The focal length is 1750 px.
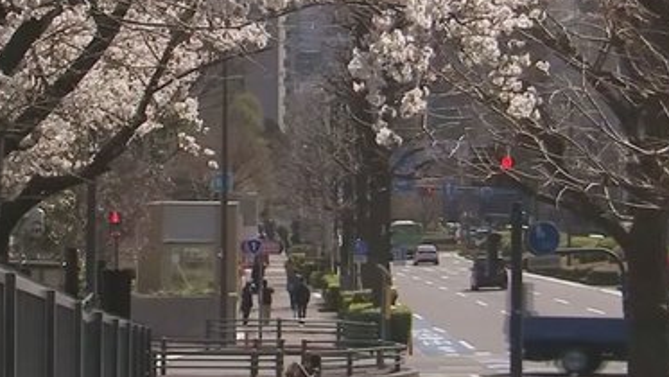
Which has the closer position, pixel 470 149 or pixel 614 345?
pixel 470 149

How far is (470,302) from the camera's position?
7634cm

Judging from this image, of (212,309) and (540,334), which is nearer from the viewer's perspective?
(540,334)

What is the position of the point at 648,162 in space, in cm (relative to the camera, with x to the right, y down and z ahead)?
(265, -22, 1474)

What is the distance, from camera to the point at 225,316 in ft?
164

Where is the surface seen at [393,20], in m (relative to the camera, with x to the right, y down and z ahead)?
(0.45, -1.27, 13.21)

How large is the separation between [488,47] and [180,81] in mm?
3401

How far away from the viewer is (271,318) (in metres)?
62.8

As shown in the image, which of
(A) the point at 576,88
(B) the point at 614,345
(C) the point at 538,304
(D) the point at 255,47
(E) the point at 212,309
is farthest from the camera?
(C) the point at 538,304

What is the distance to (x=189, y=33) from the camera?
12397 millimetres

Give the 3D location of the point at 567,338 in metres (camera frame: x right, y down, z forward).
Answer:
(5.76, 3.70, 43.09)

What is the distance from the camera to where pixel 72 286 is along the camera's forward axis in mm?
17120

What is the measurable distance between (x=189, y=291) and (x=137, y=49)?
36.4 meters

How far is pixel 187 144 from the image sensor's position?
20.8 m

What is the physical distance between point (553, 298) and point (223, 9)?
5836 centimetres

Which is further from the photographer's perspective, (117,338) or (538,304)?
(538,304)

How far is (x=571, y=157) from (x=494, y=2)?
2.88m

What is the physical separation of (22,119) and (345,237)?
61.9 m

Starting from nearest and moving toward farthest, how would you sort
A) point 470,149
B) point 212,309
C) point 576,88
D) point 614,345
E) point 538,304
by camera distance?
point 576,88
point 470,149
point 614,345
point 212,309
point 538,304

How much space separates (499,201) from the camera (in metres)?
62.4

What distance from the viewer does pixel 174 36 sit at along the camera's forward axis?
13.4 m

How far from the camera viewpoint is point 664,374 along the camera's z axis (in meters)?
20.9

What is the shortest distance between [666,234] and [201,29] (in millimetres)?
11320
